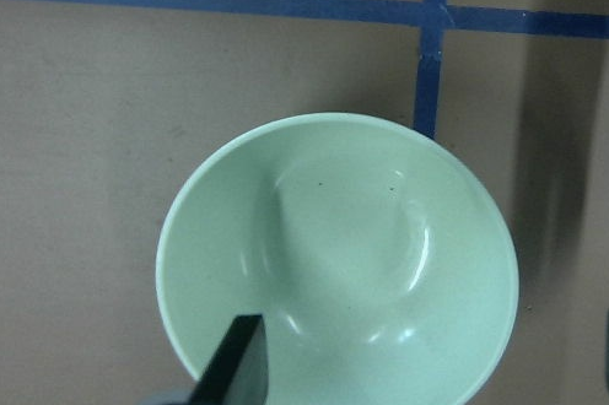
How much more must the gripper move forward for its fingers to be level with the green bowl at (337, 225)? About 103 mm
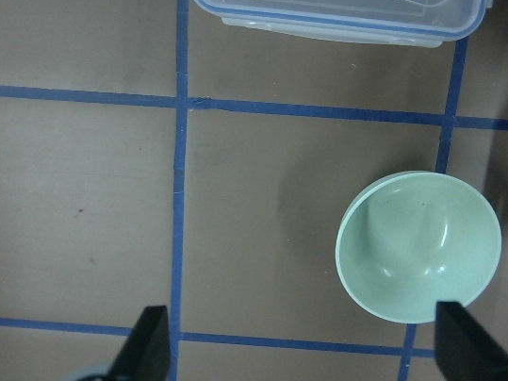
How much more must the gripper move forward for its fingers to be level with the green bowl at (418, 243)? About 248 mm
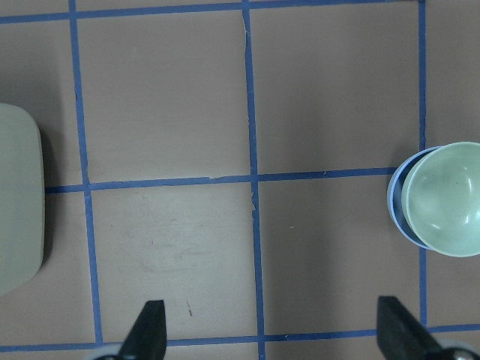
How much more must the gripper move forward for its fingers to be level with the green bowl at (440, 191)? About 331 mm
